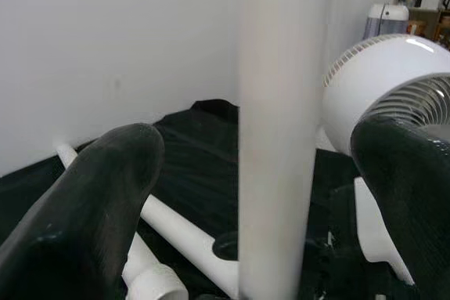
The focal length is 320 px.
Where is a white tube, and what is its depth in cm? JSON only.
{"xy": [185, 236], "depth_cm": 39.2}
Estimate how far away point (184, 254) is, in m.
0.385
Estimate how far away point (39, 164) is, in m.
0.563
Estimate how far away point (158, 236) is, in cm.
43.1
